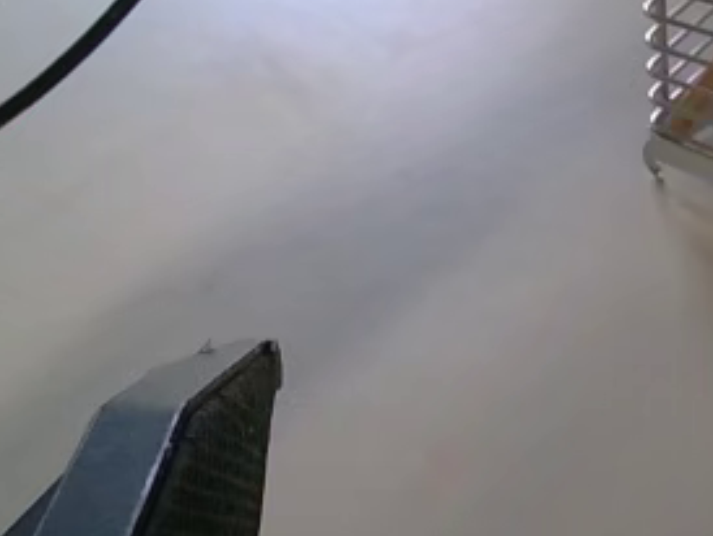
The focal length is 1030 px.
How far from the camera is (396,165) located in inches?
14.79

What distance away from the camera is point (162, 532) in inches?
2.65

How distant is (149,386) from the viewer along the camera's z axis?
0.272ft

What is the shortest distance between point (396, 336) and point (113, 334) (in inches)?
3.95

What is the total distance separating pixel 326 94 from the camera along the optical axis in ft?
1.373

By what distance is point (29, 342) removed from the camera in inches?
14.08

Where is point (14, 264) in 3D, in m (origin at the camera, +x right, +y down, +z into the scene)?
(-0.128, -0.001, 0.390)

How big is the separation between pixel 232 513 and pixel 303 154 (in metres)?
0.316

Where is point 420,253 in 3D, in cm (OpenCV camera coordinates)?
(2.1, -0.4, 34.0)

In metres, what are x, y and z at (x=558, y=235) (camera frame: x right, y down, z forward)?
(0.065, -0.010, 0.330)

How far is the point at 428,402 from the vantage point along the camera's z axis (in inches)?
11.53

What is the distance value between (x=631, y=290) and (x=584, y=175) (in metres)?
0.057

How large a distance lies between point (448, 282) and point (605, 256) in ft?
0.163

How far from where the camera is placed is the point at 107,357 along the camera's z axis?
1.123ft

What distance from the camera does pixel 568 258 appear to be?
12.63 inches

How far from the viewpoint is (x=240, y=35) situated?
46.8cm

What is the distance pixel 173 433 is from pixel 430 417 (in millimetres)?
219

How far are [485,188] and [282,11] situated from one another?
167 mm
